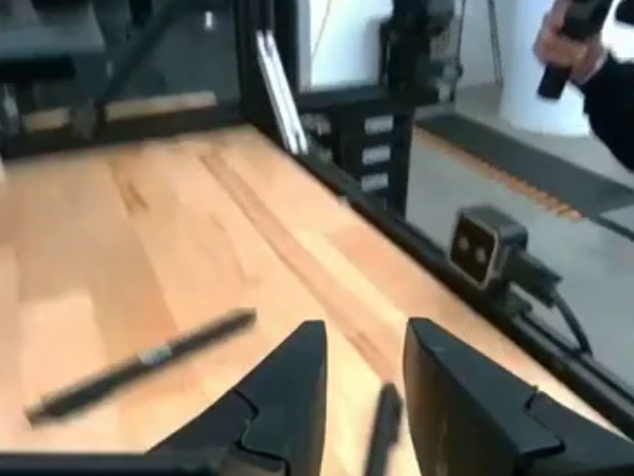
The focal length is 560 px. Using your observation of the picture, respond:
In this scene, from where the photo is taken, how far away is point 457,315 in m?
0.379

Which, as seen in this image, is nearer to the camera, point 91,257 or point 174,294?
point 174,294

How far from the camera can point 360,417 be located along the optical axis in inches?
11.75

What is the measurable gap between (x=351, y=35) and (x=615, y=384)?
338.5 cm

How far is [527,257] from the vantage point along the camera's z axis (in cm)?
36.1

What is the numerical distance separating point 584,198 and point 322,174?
7.528ft

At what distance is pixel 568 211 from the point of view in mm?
2446

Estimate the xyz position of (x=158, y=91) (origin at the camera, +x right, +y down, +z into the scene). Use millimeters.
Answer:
(-206, -191, 735)

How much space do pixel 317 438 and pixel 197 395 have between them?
24.9cm

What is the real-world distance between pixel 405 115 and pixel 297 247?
1.406 ft

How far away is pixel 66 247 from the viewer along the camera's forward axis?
1.505ft

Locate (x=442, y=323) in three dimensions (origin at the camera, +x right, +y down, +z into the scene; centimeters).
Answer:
(8.3, 5.7, 37.1)

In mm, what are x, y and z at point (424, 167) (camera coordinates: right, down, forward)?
(555, -361, 2913)

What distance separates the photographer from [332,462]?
27.2cm

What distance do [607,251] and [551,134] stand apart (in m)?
1.366

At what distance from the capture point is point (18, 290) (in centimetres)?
40.2

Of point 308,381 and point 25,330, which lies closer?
point 308,381

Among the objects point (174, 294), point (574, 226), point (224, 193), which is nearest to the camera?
point (174, 294)

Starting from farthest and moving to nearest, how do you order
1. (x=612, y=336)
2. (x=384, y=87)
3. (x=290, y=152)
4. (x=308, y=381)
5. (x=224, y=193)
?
(x=612, y=336), (x=384, y=87), (x=290, y=152), (x=224, y=193), (x=308, y=381)

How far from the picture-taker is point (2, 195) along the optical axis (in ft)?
1.802

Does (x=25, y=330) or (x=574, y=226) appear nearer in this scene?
(x=25, y=330)

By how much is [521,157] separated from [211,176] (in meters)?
2.733

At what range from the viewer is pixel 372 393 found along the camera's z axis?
0.314 meters
